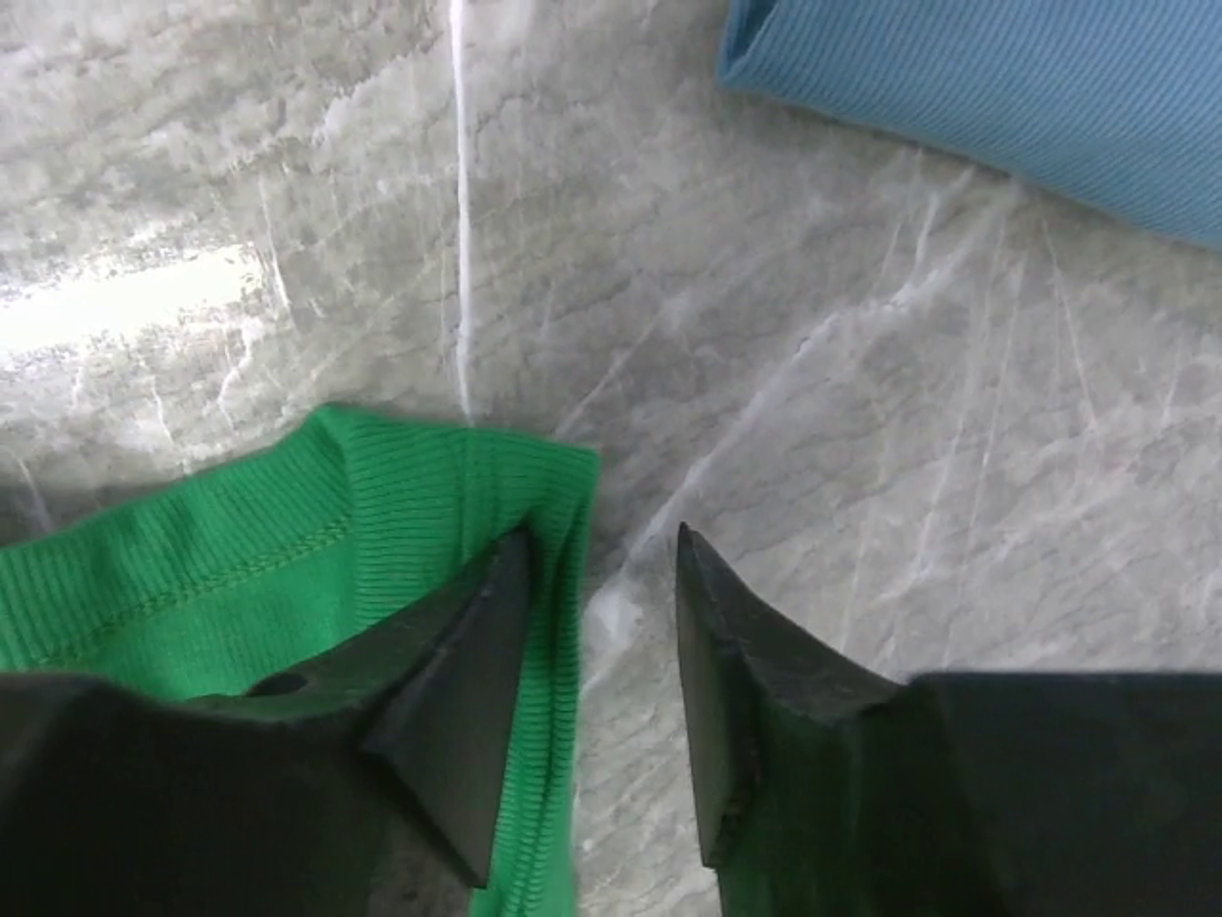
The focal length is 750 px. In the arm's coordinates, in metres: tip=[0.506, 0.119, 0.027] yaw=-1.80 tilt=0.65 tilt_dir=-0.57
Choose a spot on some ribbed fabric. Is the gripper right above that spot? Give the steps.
Ribbed fabric: pixel (201, 587)
Going straight down, the gripper lands at: (593, 536)
Error right in the image ≈ -0.073 m
Error up in the image ≈ -0.002 m
Image right, in the arm's axes = (cos(yaw), sin(yaw)) = (cos(-1.80), sin(-1.80)) = (-0.227, -0.974)
Image up, in the arm's axes = (-sin(yaw), cos(yaw)) = (0.974, -0.227)
Move = error right × image right + error up × image up = -0.073 × (-0.227, -0.974) + (-0.002) × (0.974, -0.227) = (0.015, 0.072) m
Goal = tip + move = (0.506, 0.119) + (0.015, 0.072) = (0.521, 0.191) m
Distance to move = √(0.015² + 0.072²) = 0.074 m
Lined up (within 0.02 m)? 0.074 ≥ 0.02, so no
